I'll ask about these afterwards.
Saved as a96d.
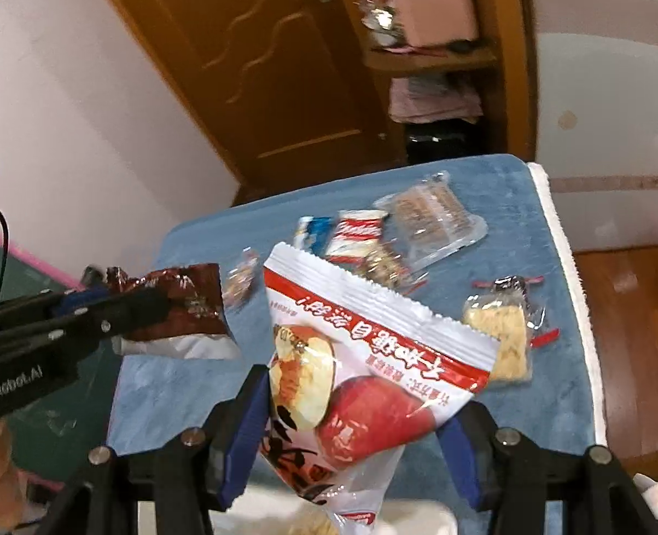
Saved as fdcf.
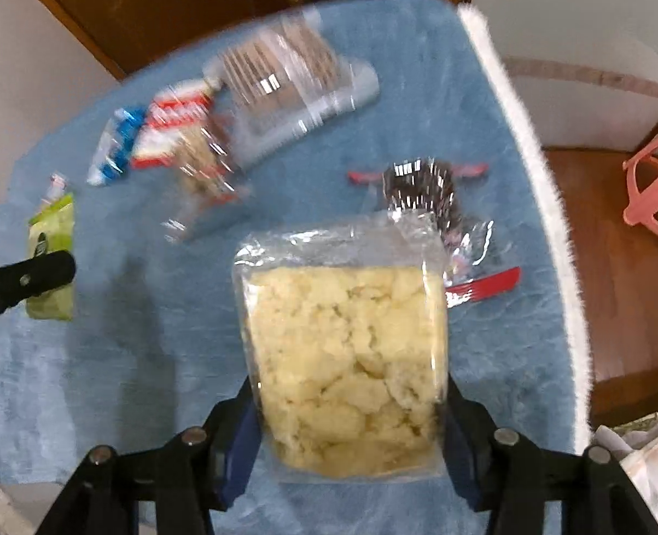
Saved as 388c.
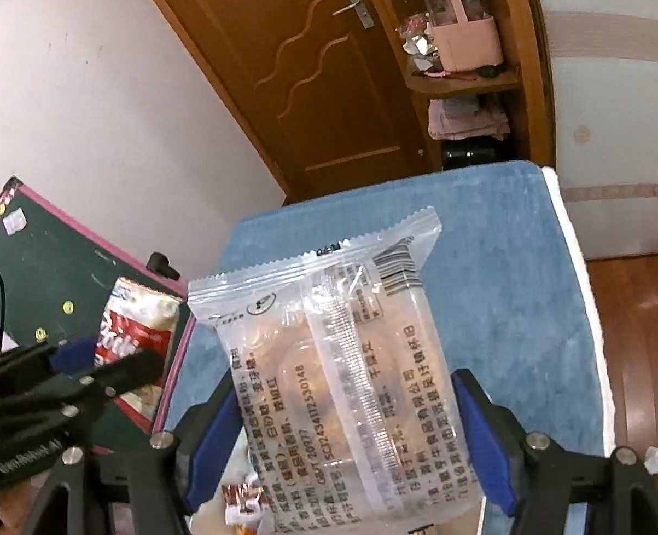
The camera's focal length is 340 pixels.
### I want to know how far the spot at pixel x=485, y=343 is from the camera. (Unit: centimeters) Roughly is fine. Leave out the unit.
37

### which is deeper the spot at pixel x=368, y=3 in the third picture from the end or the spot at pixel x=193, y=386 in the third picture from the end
spot at pixel x=368, y=3 in the third picture from the end

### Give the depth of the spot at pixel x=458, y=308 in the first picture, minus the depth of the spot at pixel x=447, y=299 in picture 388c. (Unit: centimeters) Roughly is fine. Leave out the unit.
-9

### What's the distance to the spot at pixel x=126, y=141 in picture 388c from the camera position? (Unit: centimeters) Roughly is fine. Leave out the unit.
102

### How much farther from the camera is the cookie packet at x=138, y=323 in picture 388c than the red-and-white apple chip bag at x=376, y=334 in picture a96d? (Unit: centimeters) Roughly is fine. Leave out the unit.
7

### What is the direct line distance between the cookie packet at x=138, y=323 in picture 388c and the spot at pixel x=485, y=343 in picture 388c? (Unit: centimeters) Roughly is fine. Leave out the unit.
37

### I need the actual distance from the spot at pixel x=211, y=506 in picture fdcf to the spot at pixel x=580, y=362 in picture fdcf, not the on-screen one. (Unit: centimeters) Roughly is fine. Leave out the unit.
20

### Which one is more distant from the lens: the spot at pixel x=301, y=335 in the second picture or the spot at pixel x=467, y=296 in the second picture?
spot at pixel x=467, y=296 in the second picture

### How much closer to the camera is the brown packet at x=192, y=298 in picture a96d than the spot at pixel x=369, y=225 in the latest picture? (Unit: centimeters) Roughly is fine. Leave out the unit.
43

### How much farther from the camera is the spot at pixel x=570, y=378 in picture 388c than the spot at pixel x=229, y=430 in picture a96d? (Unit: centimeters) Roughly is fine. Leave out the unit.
21

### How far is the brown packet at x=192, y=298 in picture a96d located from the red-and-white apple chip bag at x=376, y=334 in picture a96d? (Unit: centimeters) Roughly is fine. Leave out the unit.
10

